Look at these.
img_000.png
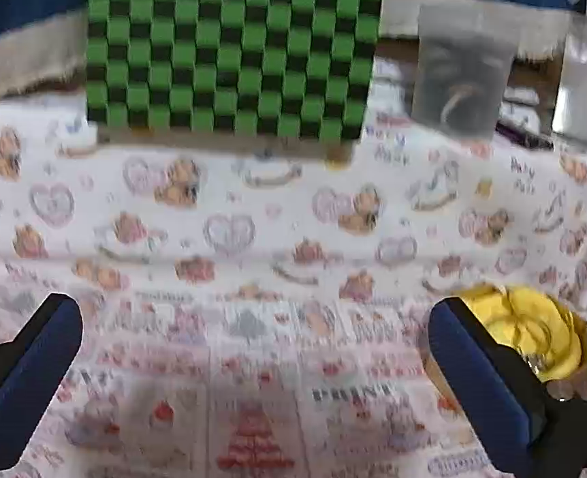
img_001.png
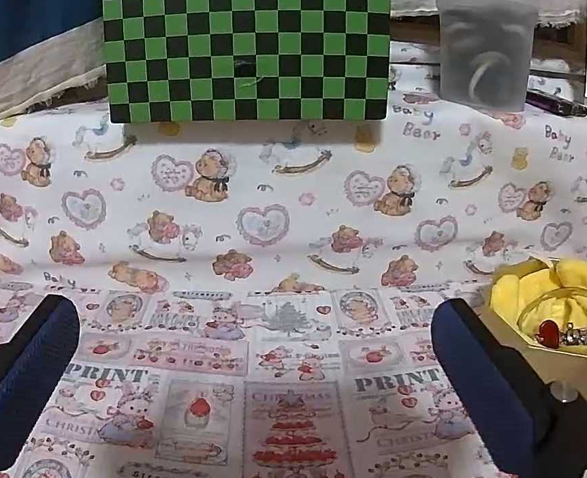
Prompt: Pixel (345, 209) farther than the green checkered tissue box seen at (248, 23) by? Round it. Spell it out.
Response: Eight centimetres

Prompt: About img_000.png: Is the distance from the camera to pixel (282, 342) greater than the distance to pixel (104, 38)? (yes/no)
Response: Yes

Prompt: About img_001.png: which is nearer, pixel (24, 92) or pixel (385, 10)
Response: Pixel (385, 10)

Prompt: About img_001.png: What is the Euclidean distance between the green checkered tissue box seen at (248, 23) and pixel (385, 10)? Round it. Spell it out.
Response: Eight centimetres

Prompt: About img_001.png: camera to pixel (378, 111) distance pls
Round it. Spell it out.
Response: Twenty-five centimetres

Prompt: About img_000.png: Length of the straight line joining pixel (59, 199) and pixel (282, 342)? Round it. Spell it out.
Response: Nineteen centimetres

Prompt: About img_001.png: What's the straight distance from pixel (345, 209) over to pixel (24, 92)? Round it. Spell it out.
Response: Twenty-six centimetres

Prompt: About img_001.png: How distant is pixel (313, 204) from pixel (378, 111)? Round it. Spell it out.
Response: Eight centimetres

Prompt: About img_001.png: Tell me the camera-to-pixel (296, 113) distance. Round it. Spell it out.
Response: Twenty-four centimetres

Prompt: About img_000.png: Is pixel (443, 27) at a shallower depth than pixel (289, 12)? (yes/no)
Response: No

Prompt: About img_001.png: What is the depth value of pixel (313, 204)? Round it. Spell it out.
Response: Twenty-nine centimetres

